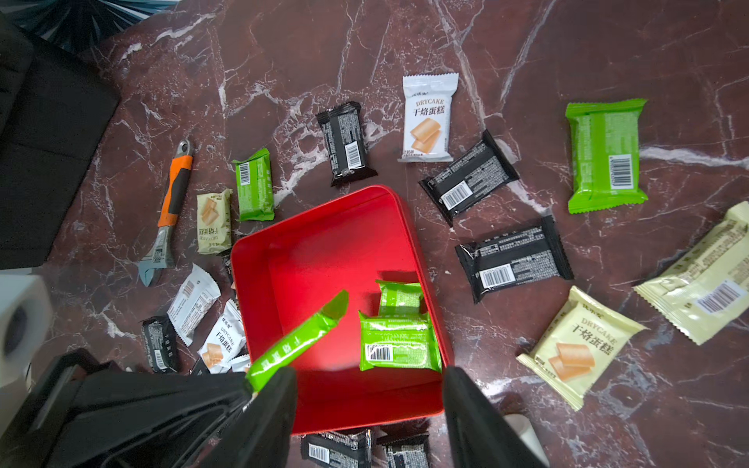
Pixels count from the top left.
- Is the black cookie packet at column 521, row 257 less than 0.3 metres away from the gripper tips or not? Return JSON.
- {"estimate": true}
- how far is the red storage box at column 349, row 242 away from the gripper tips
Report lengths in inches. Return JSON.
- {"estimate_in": 8.1}
